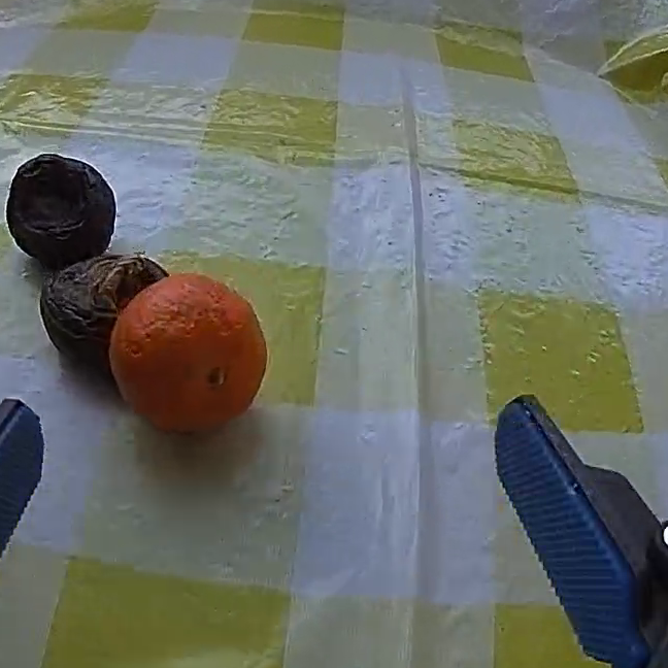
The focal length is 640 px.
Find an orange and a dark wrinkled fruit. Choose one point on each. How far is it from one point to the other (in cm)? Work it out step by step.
Orange: pixel (189, 344), depth ≈ 15.2 cm
Dark wrinkled fruit: pixel (62, 209), depth ≈ 20.6 cm
Difference in the image plane ≈ 6.2 cm
Depth difference = 20.6 − 15.2 = 5.4 cm
Distance = √(difference in the image plane² + depth difference²) = √(6.2² + 5.4²) = 8.2 cm
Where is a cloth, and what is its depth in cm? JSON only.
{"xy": [509, 93], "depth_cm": 32.4}
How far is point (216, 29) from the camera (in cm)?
35.3
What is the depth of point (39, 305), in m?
0.202
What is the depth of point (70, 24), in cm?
35.4
